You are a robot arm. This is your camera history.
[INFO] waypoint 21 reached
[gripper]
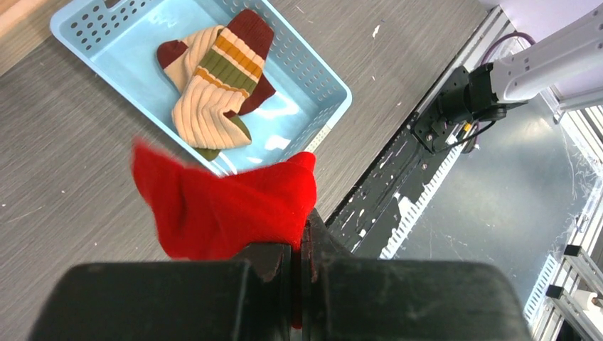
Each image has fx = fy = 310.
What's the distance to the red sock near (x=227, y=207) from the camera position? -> Approx. 0.113 metres
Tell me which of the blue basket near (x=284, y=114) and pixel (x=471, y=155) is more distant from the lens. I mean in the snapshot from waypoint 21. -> Pixel (x=471, y=155)
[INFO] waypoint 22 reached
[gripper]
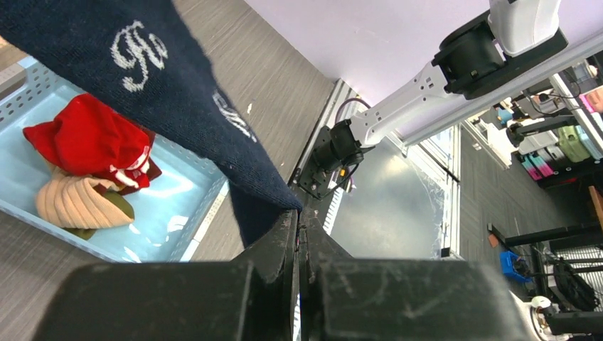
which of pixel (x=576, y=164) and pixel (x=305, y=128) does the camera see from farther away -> Pixel (x=576, y=164)
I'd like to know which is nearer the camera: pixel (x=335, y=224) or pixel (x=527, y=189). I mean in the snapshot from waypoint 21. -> Pixel (x=335, y=224)
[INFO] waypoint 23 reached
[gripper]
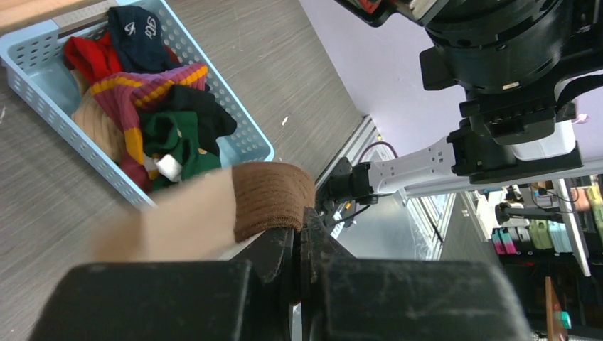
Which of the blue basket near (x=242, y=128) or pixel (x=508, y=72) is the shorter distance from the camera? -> Pixel (x=508, y=72)
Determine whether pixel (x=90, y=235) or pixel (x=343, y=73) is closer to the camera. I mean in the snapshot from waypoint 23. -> Pixel (x=90, y=235)
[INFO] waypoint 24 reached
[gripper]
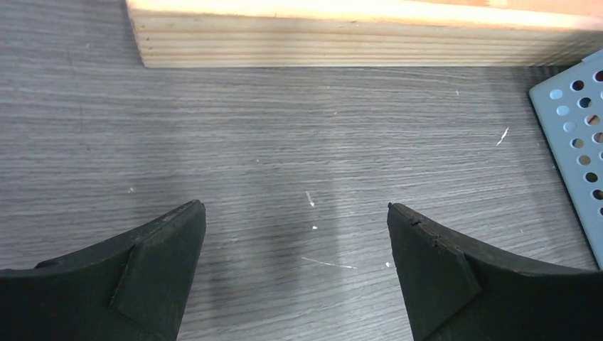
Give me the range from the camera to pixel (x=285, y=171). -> Approx. 0.192 metres
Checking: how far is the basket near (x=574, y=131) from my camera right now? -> Approx. 0.249 metres
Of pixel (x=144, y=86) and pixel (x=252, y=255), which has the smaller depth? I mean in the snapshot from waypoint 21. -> Pixel (x=252, y=255)
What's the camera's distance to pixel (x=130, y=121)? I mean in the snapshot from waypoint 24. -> Approx. 0.169 metres
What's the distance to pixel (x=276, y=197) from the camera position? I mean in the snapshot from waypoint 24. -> Approx. 0.186 metres
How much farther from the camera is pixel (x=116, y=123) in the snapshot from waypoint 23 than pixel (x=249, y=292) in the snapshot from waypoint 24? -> 0.203 metres
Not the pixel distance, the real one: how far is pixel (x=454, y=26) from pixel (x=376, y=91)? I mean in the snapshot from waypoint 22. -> Approx. 0.259 metres
